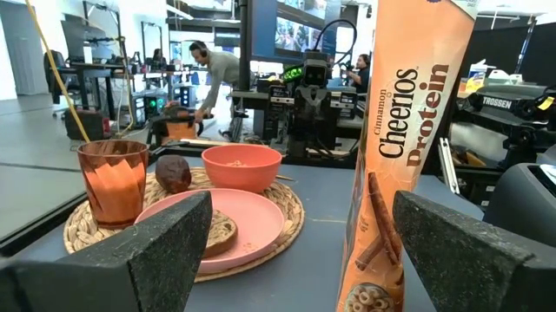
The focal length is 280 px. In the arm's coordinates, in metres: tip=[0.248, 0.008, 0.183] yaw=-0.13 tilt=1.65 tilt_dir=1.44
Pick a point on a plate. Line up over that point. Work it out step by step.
Plate: pixel (255, 215)
Spot straight below the gripper: below the image
Error right in the image ≈ -0.042 m
Error up in the image ≈ 0.300 m
Image right, in the arm's axes = (cos(yaw), sin(yaw)) = (cos(-0.13), sin(-0.13)) = (0.992, -0.130)
Image up, in the arm's axes = (-sin(yaw), cos(yaw)) = (0.130, 0.992)
Move = error right × image right + error up × image up = -0.042 × (0.992, -0.130) + 0.300 × (0.130, 0.992) = (-0.003, 0.303) m
Goal = tip + move = (0.248, 0.008) + (-0.003, 0.303) = (0.245, 0.311) m
Distance to move = √((-0.003)² + 0.303²) = 0.303 m
Lined up already (within 0.02 m)? 0.303 ≥ 0.02, so no
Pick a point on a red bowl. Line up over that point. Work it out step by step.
Red bowl: pixel (249, 178)
Spot straight below the gripper: below the image
Error right in the image ≈ -0.057 m
Error up in the image ≈ 0.355 m
Image right, in the arm's axes = (cos(yaw), sin(yaw)) = (cos(-0.13), sin(-0.13)) = (0.992, -0.130)
Image up, in the arm's axes = (-sin(yaw), cos(yaw)) = (0.130, 0.992)
Move = error right × image right + error up × image up = -0.057 × (0.992, -0.130) + 0.355 × (0.130, 0.992) = (-0.010, 0.360) m
Goal = tip + move = (0.248, 0.008) + (-0.010, 0.360) = (0.238, 0.368) m
Distance to move = √((-0.010)² + 0.360²) = 0.360 m
Lined up already (within 0.02 m)? 0.360 ≥ 0.02, so no
